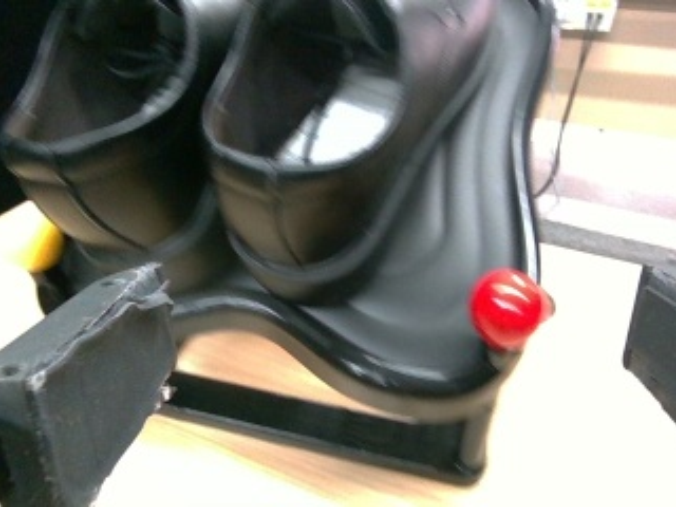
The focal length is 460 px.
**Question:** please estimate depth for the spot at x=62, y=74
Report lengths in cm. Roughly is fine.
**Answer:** approximately 23 cm

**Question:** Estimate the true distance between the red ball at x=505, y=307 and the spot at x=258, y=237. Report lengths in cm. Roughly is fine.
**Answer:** approximately 11 cm

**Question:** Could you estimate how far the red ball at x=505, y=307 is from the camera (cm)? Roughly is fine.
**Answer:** approximately 18 cm

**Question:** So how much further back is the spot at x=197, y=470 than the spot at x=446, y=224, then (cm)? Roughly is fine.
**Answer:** approximately 6 cm

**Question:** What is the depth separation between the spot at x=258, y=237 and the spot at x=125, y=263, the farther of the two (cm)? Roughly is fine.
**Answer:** approximately 3 cm

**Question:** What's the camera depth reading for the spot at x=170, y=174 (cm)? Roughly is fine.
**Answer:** approximately 21 cm

